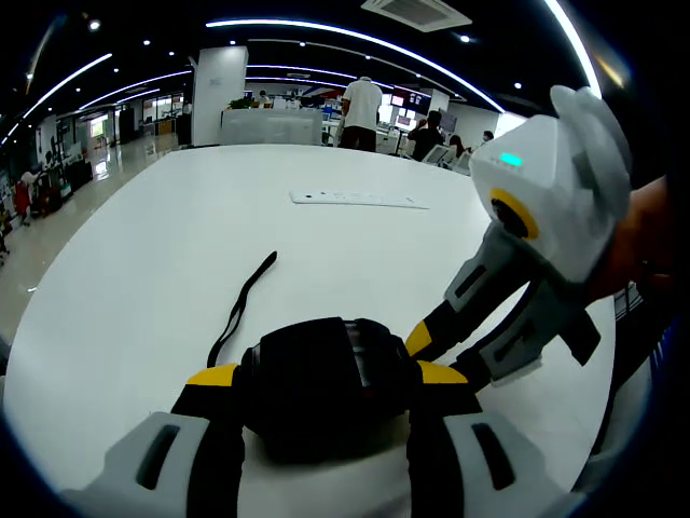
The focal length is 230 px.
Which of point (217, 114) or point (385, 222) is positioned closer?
point (385, 222)

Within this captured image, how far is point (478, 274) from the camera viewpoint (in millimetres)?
131

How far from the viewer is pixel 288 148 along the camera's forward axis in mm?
777

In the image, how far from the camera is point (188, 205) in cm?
31.8

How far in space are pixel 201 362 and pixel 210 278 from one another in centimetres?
9.2

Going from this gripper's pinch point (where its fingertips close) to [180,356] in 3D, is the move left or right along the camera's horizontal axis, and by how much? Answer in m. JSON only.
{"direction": "left", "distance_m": 0.124}

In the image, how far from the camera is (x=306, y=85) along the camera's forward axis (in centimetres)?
495.0

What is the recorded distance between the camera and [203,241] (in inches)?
9.80

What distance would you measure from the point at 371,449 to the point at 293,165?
2.020 ft

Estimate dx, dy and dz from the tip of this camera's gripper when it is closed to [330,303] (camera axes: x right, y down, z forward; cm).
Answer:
(-1.0, -2.3, 9.4)

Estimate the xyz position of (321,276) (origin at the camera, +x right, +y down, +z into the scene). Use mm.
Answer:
(-16, 11, 236)

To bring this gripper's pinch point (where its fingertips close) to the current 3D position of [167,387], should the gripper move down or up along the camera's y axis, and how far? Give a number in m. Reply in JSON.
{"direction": "down", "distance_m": 0.030}

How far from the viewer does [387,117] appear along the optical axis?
3.437 metres

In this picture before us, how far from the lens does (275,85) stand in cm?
475.1

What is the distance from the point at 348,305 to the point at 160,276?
7.99 inches

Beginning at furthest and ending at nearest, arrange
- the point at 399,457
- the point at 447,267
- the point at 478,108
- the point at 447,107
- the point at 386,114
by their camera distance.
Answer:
the point at 447,107, the point at 478,108, the point at 386,114, the point at 447,267, the point at 399,457

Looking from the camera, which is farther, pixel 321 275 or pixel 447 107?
pixel 447 107

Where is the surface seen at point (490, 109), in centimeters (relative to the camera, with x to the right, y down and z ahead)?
(439.1, -447.6, 424.5)

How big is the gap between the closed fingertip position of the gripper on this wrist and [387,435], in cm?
6.4

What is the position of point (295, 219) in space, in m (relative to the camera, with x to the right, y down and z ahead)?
(-0.060, -0.067, 0.325)

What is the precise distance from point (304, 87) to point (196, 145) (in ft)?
11.105

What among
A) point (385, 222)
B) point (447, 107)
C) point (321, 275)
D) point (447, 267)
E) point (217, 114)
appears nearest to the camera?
point (321, 275)

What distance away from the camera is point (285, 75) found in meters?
4.633

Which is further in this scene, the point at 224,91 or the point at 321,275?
the point at 224,91

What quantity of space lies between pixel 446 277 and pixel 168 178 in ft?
2.037

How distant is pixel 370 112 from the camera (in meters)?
2.352

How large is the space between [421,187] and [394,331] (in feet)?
1.823
